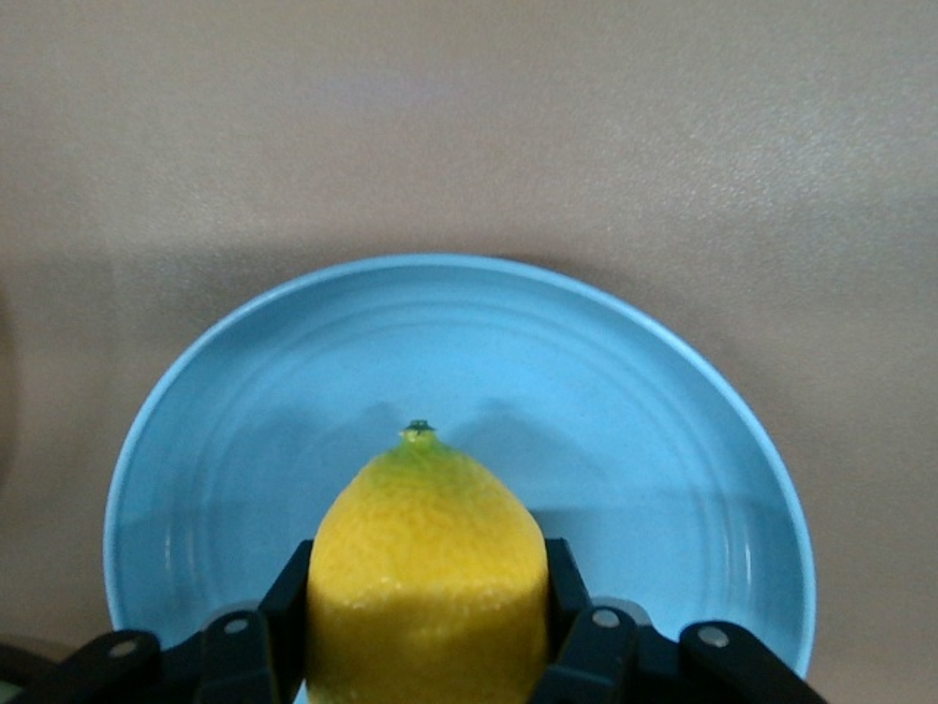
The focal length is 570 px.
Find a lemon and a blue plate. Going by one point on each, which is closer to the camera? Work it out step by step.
Lemon: pixel (428, 583), depth ≈ 11.4 cm
Blue plate: pixel (630, 448), depth ≈ 16.3 cm
Comparison: 11.4 < 16.3
Closer: lemon
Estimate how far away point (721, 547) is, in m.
0.162
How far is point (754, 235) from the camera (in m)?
0.154
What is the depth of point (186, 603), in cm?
18.2
